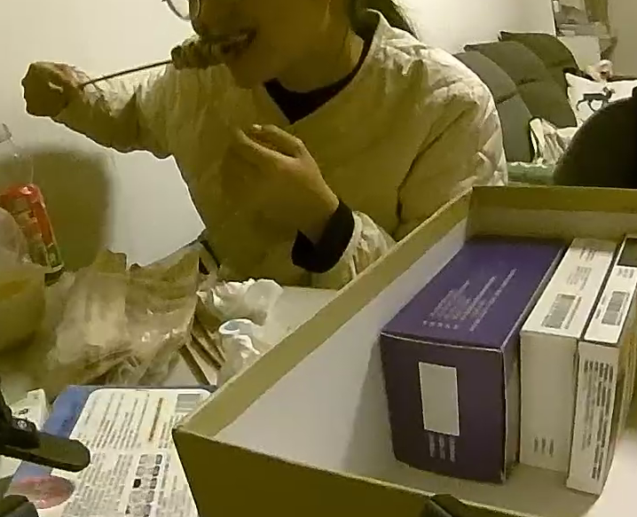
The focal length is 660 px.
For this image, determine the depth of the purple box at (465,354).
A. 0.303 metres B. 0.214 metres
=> A
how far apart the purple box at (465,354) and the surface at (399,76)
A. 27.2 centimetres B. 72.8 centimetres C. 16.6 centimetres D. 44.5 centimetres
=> D
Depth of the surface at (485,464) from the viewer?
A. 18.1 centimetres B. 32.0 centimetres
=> B
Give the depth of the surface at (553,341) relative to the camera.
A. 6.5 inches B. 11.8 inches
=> B
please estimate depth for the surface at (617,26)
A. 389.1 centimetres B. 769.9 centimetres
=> A
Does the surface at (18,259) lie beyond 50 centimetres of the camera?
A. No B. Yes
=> B
